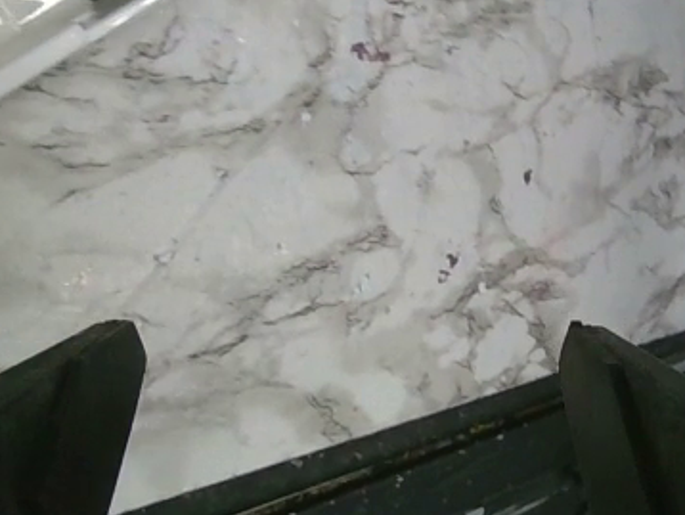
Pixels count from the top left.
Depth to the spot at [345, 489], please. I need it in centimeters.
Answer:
42.2 cm.
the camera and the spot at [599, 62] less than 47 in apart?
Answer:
Yes.
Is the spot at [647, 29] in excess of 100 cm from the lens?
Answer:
No.
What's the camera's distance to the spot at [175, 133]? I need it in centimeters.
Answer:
32.6 cm.
